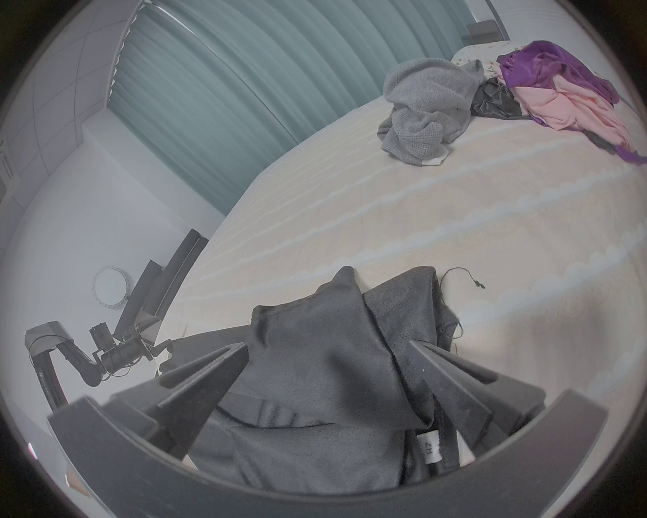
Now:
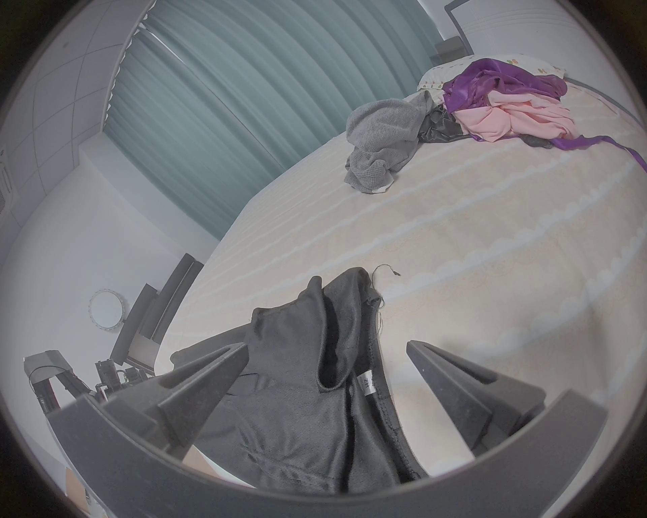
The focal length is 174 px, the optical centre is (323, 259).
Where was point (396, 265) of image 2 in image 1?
[477, 271]
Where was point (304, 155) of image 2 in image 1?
[320, 128]
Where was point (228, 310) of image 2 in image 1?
[228, 300]
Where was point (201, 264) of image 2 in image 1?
[206, 241]
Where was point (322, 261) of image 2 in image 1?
[356, 250]
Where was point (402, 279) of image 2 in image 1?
[488, 295]
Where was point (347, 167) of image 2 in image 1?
[381, 134]
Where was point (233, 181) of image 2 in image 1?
[242, 155]
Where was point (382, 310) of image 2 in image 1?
[460, 341]
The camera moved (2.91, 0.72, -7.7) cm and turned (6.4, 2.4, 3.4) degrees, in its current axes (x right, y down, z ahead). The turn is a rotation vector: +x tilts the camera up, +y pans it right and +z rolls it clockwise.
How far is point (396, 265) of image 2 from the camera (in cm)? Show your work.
In image 1: (477, 271)
Lens distortion: too large to triangulate
Depth ≈ 18.3 cm
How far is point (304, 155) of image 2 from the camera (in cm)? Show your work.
In image 1: (320, 128)
Lens distortion: too large to triangulate
Depth ≈ 141.7 cm
